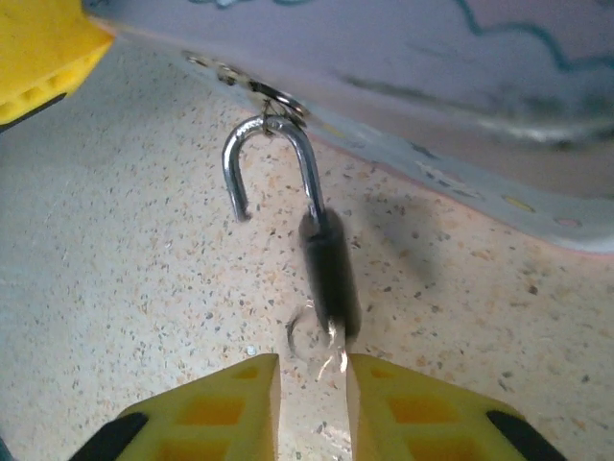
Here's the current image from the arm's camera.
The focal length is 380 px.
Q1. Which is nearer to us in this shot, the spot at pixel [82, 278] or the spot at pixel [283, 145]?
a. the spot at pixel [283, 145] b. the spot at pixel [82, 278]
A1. a. the spot at pixel [283, 145]

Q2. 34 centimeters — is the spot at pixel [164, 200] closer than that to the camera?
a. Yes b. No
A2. a. Yes

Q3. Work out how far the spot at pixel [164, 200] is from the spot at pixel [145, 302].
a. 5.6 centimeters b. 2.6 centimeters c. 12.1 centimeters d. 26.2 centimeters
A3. a. 5.6 centimeters

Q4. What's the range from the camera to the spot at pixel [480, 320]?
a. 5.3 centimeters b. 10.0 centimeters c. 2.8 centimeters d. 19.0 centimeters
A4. b. 10.0 centimeters

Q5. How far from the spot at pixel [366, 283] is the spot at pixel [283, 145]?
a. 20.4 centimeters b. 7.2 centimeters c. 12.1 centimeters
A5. b. 7.2 centimeters

